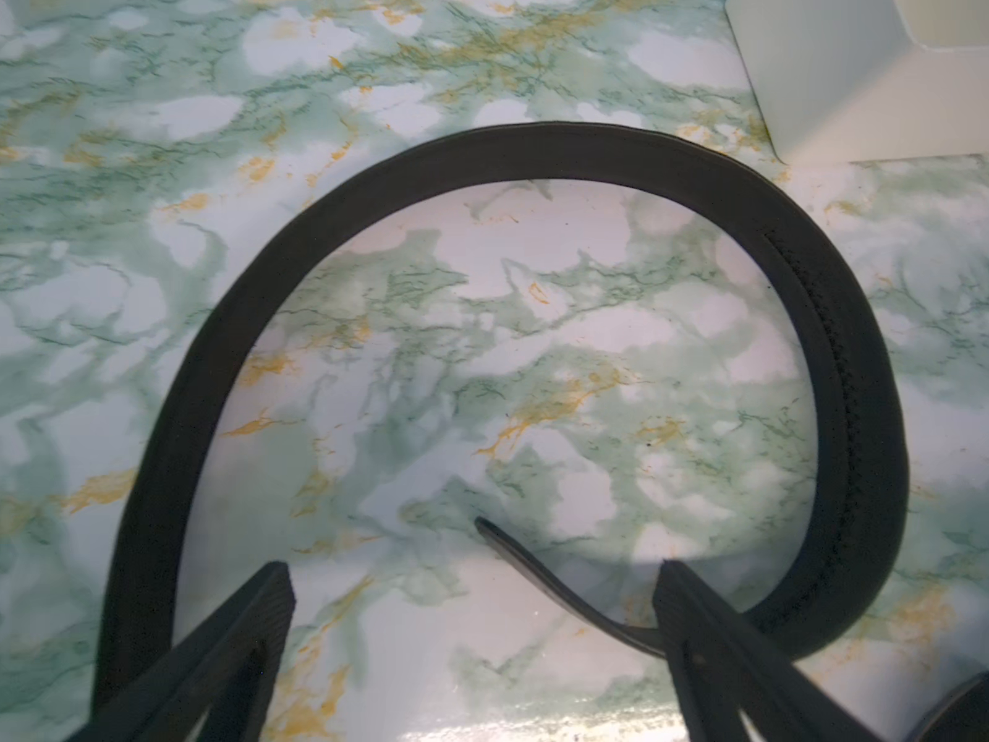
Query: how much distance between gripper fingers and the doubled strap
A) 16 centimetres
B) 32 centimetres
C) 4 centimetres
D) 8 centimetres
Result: A) 16 centimetres
